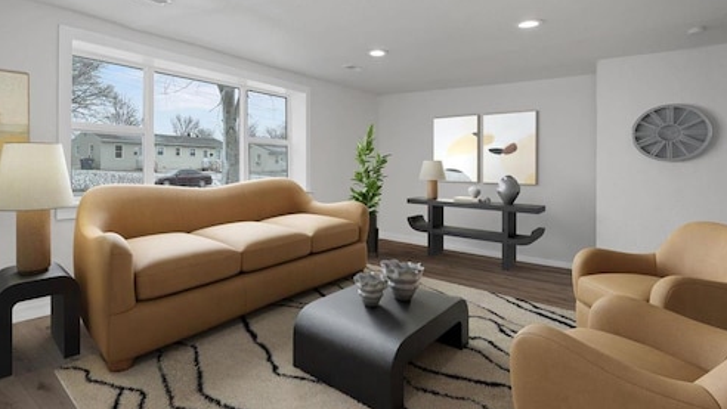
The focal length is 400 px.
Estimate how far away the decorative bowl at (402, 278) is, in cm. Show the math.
Endpoints: (403, 260), (403, 302)
Physical size ≈ 22.6 cm
Size in the image = 302 - 260 = 42 px
Distance from the camera = focal length · physical size / size in the image = 400 · 22.6 / 42 = 215.2 cm
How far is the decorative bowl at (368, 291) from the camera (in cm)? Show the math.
Endpoints: (370, 269), (370, 308)
Physical size ≈ 19.9 cm
Size in the image = 308 - 269 = 39 px
Distance from the camera = focal length · physical size / size in the image = 400 · 19.9 / 39 = 204.1 cm
